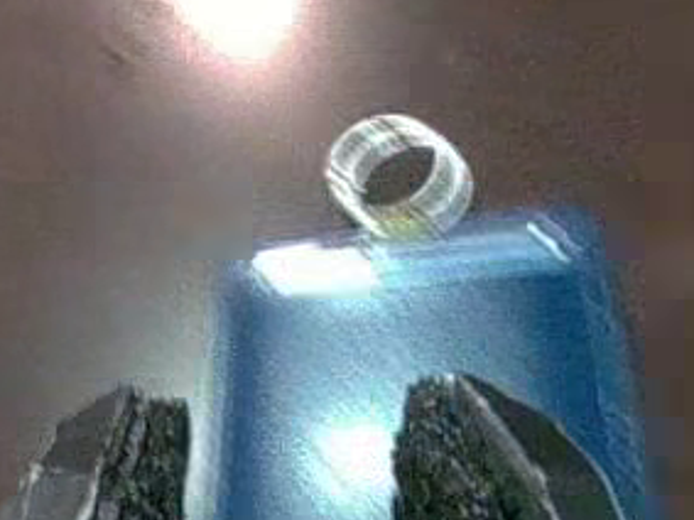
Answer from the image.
Query: Is pixel x=648, y=106 less than 8.8 cm out from the lens? Return a boolean.
Result: False
Query: how far away is pixel x=660, y=415 from the camera in this shot
Report lengths in cm. Leave out the unit.
Result: 16.2
Query: In the actual world, pixel x=109, y=425 is how far from pixel x=194, y=337? Report lengths in cm. Leave out the unit.
Result: 9.2
Query: Let me know the depth of pixel x=302, y=187. Report lengths in cm. Leave out the unit.
Result: 20.5
Query: Between pixel x=239, y=177 and pixel x=285, y=452, which is further from where the shot was taken?
Result: pixel x=239, y=177
Query: Tell me the distance from the camera to pixel x=194, y=337. Report lengths in cm. Leave out the unit.
Result: 18.8
